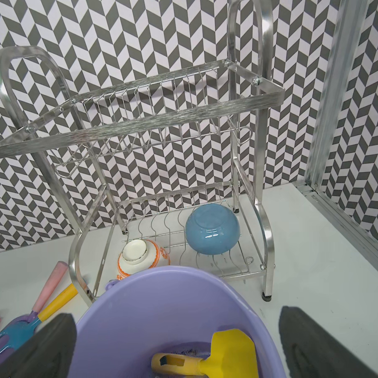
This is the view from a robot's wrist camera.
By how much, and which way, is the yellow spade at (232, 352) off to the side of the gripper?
right 2.9 in
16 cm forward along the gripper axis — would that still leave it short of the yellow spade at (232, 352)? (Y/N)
N
